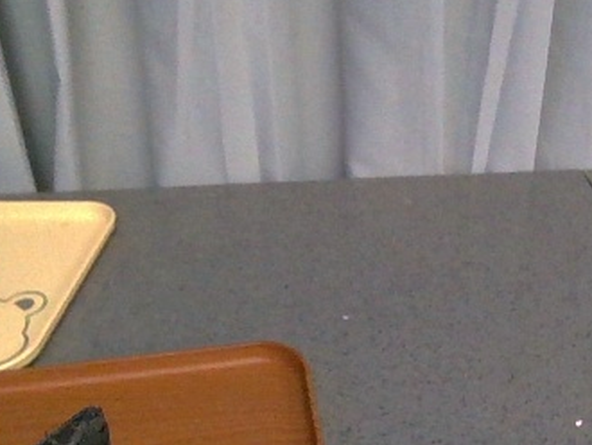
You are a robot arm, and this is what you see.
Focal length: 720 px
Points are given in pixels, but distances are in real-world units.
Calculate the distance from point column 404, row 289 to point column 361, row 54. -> 8.6 inches
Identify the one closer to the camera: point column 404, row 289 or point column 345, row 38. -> Point column 404, row 289
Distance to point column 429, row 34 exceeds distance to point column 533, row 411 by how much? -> 7.3 inches
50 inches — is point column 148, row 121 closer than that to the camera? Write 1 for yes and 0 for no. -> 1
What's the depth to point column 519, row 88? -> 25.0 inches
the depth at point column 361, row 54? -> 24.7 inches
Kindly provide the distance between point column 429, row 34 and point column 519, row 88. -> 4.0 inches
